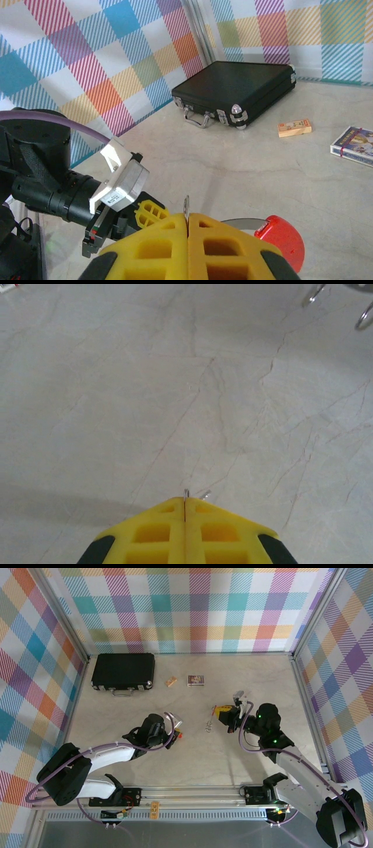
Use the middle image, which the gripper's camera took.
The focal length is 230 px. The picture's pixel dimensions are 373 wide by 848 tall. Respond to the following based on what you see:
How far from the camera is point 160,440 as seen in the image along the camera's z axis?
174mm

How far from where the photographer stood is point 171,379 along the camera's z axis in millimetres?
198

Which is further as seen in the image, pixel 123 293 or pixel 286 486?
pixel 123 293

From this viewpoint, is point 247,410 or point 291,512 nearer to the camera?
point 291,512

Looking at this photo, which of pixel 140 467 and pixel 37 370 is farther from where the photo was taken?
pixel 37 370

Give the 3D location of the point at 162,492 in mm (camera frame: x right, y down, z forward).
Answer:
(-14, 46, 158)

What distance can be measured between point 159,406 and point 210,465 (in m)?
0.062

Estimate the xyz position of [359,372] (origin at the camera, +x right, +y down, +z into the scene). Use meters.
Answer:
(0.163, -0.049, 0.209)

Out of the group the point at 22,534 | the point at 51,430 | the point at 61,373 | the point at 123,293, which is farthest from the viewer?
the point at 123,293

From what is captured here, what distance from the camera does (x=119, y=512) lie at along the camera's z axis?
0.496ft

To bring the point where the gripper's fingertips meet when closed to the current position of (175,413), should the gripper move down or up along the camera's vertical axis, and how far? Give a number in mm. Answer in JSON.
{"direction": "up", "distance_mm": 44}

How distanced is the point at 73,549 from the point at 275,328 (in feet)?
0.832

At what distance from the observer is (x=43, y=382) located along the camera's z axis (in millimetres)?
192

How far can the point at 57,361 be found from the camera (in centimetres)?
20.2

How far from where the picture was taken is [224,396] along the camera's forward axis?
19.2cm

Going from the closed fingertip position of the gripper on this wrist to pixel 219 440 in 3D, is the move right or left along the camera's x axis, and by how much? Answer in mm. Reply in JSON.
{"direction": "right", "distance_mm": 26}

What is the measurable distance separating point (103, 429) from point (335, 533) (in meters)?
0.179

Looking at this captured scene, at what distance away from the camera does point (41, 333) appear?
0.215 metres

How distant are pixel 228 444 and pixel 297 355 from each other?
0.116 m

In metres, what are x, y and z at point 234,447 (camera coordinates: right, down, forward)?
(0.038, 0.017, 0.174)

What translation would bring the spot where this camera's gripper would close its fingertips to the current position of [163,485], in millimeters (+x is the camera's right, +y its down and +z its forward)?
(-15, 7, 67)

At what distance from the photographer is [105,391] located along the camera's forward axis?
0.191 meters

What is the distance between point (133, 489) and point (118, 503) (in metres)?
0.014

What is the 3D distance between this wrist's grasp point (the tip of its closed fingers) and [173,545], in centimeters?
3.3

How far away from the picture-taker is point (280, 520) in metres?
0.152

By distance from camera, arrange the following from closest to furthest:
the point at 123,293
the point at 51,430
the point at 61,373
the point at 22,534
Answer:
the point at 22,534, the point at 51,430, the point at 61,373, the point at 123,293

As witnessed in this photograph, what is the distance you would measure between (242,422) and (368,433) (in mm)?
103
